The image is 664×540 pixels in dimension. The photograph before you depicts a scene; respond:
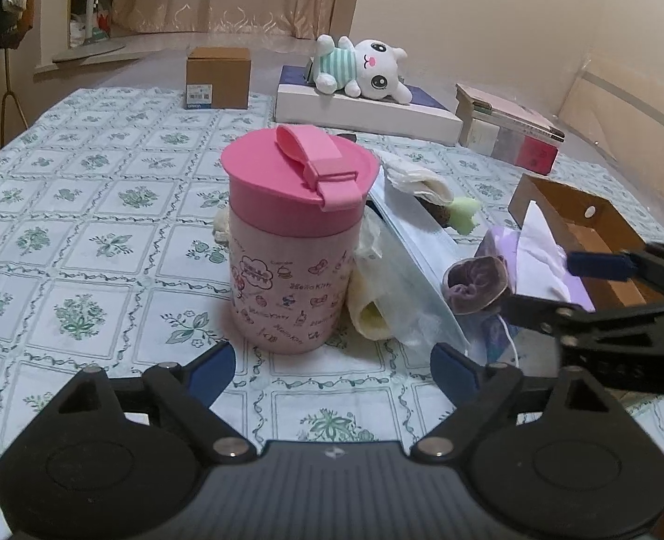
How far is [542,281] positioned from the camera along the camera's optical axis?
24.3 centimetres

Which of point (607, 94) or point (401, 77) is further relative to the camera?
point (607, 94)

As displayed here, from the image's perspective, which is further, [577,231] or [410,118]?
[410,118]

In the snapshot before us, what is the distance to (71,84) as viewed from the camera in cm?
107.0

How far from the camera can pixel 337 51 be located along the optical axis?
0.532 metres

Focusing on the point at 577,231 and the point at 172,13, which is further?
the point at 172,13

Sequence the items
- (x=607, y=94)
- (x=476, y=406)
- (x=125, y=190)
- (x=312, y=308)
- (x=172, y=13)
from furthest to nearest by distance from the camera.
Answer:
(x=172, y=13), (x=607, y=94), (x=125, y=190), (x=312, y=308), (x=476, y=406)

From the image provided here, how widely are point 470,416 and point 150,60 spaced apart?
4.002ft

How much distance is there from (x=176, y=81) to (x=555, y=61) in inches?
68.75

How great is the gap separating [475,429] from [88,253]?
1.097 ft

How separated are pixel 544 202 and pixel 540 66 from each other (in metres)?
1.527

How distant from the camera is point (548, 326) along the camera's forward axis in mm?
153

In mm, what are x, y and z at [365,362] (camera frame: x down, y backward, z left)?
(68, -252, -24)

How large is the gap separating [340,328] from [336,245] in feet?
0.324

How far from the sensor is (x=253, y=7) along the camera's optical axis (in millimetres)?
1594

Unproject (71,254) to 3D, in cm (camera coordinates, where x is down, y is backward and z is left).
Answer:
(-1.3, -26.4, 24.8)

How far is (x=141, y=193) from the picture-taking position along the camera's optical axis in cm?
35.2

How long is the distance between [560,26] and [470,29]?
21.41 inches

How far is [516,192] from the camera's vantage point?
0.457 metres

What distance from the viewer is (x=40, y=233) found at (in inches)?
10.72

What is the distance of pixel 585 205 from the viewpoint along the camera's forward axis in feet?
1.544

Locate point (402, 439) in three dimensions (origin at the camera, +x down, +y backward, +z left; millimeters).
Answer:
(113, -210, -47)

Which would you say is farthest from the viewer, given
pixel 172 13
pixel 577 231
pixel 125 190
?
pixel 172 13
